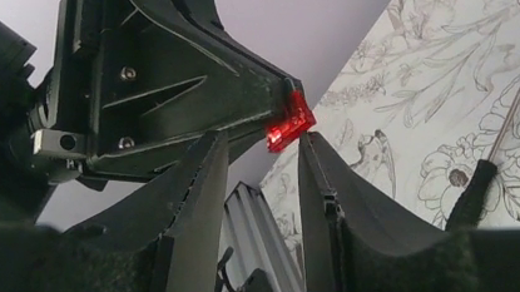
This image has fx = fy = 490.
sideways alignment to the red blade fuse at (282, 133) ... 1 cm right
